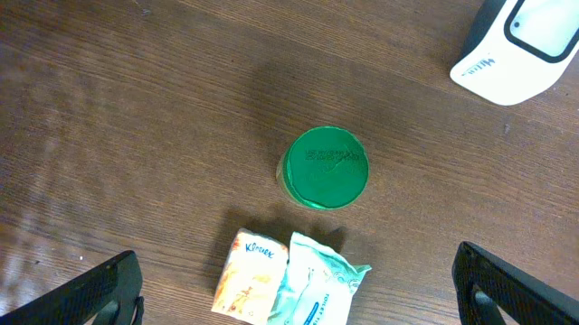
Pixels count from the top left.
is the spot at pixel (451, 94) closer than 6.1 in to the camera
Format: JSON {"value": false}
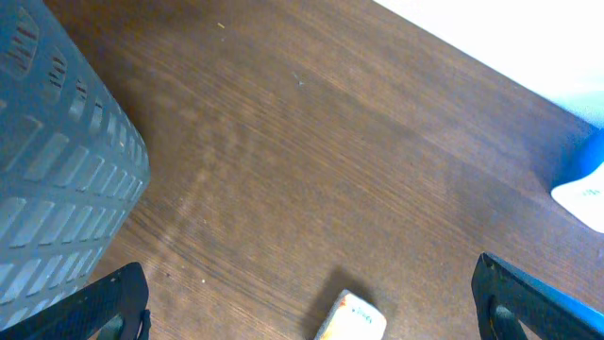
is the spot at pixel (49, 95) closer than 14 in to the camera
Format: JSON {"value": true}
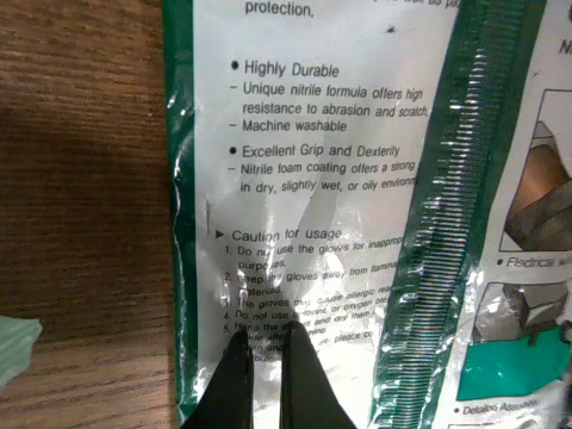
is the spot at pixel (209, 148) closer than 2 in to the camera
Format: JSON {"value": false}
